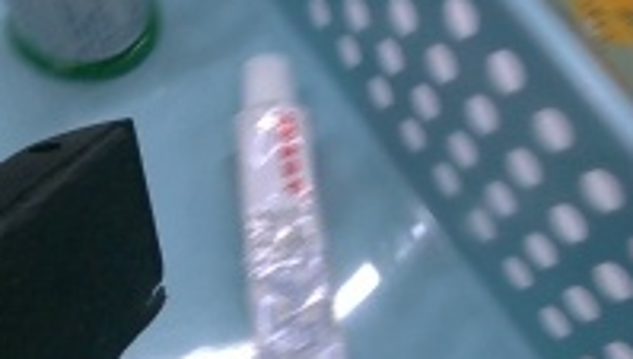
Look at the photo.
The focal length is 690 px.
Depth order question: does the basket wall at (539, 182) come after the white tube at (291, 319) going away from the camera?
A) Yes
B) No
B) No
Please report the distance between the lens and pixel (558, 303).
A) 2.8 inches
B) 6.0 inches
B) 6.0 inches
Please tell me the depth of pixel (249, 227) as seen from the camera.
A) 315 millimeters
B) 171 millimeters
B) 171 millimeters
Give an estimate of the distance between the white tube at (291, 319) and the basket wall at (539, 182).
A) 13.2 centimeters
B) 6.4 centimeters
B) 6.4 centimeters
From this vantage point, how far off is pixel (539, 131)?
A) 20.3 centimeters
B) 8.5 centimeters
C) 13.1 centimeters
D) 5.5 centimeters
C) 13.1 centimeters
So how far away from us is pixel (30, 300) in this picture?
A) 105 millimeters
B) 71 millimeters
B) 71 millimeters
